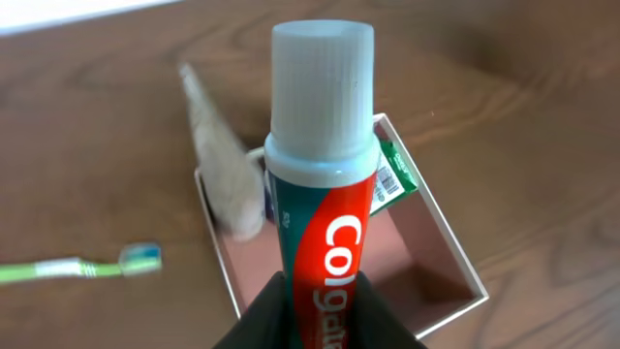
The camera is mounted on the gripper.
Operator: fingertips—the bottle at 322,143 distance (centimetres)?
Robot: 5.5 cm
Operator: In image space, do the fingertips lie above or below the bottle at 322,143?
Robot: below
